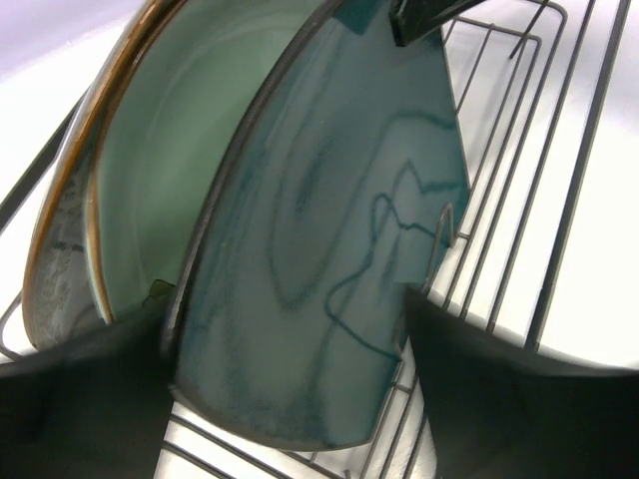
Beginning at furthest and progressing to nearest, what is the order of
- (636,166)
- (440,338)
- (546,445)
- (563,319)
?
1. (636,166)
2. (563,319)
3. (440,338)
4. (546,445)

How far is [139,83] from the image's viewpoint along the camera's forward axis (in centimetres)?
11.0

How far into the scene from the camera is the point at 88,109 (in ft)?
0.328

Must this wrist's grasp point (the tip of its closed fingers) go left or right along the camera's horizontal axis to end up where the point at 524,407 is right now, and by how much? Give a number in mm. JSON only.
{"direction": "right", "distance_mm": 41}

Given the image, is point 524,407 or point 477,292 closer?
point 524,407

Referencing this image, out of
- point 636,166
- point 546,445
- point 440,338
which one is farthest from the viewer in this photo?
point 636,166

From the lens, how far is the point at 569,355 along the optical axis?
0.838ft

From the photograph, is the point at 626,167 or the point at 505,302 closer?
the point at 505,302

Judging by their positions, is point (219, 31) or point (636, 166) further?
point (636, 166)

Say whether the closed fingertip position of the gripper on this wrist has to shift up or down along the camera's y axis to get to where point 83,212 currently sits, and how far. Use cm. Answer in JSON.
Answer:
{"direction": "up", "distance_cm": 2.7}

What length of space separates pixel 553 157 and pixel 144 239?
12.00 inches

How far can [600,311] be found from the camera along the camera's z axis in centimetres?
26.4

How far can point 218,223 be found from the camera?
9.4cm

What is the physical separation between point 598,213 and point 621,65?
0.472ft

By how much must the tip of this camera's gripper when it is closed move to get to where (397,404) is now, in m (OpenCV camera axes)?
(0.059, 0.085, 0.100)

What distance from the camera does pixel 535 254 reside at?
278mm

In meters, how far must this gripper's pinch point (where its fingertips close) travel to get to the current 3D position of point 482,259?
0.178

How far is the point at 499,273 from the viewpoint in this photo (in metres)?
0.274

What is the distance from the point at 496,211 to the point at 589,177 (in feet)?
0.264

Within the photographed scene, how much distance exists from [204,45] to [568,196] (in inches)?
11.09

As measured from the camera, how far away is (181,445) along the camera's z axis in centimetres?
25.2

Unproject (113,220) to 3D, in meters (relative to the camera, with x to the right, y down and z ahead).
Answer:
(-0.062, -0.008, 0.119)

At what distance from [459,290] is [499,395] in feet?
0.679

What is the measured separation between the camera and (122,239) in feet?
0.406

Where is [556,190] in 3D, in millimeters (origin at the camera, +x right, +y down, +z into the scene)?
(183, -42, 293)

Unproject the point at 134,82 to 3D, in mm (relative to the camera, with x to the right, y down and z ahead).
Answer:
(-50, -46, 108)

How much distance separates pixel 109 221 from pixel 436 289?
21.6cm
